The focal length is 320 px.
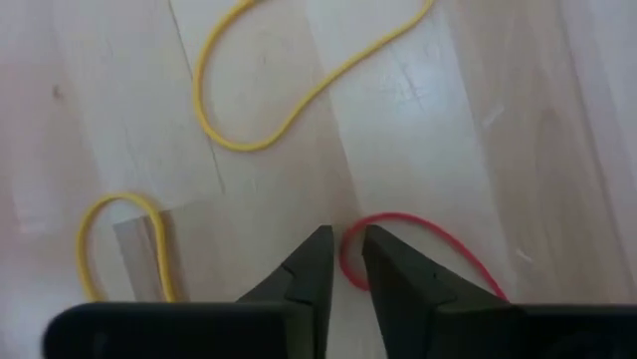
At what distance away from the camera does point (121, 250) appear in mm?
110

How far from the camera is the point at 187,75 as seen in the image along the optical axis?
10.5cm

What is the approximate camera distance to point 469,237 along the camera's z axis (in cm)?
10.5

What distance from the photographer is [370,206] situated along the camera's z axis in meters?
0.106

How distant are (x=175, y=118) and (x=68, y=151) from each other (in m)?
0.039

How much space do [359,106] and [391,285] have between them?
0.056 metres

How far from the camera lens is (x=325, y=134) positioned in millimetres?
105

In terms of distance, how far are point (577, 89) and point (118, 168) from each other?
15.1cm

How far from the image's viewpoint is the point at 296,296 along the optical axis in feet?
0.198

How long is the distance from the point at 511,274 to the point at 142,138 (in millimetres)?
130

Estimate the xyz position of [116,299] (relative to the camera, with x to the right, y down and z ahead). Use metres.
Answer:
(-0.070, 0.041, 0.111)

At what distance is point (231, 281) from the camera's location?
10.9 centimetres

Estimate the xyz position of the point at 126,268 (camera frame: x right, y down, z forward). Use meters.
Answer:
(-0.066, 0.030, 0.110)

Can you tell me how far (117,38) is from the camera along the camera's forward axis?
0.105m

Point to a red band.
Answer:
(428, 250)
